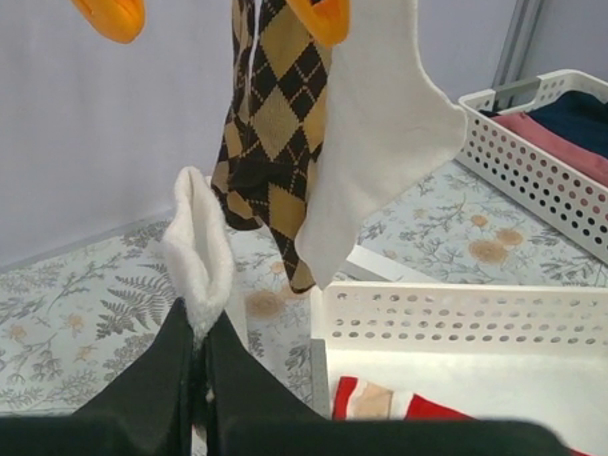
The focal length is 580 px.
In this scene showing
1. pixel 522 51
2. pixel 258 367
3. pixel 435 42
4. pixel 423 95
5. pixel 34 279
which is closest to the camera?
pixel 258 367

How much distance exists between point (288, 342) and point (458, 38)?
0.536m

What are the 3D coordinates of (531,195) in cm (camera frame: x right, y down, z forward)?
(26.2, -3.8, 72.4)

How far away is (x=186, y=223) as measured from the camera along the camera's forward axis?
14.4cm

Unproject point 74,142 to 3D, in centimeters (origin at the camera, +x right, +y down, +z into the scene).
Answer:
(-24.8, -9.3, 58.9)

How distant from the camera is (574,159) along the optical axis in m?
0.684

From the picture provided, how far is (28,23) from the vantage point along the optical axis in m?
0.500

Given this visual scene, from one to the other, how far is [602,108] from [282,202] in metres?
0.565

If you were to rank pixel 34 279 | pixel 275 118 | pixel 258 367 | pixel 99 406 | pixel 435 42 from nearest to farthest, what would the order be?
pixel 99 406 < pixel 258 367 < pixel 275 118 < pixel 34 279 < pixel 435 42

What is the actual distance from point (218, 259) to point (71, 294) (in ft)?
1.653

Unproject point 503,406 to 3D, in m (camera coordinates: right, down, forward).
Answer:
(0.167, 0.152, 0.516)

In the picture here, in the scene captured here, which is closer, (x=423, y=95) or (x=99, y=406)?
(x=99, y=406)

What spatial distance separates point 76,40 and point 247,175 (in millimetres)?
261

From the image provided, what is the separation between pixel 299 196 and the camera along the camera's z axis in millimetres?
416

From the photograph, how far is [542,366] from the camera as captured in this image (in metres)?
0.553

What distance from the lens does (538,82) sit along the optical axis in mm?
842

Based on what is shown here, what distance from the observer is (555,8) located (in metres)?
0.879

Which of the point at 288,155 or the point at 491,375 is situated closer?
the point at 288,155

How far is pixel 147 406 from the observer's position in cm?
7.9

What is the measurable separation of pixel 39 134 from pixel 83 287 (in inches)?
6.63

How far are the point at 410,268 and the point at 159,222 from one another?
295 mm

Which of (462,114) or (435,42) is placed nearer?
(462,114)

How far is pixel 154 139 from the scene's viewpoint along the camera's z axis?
64.7 centimetres
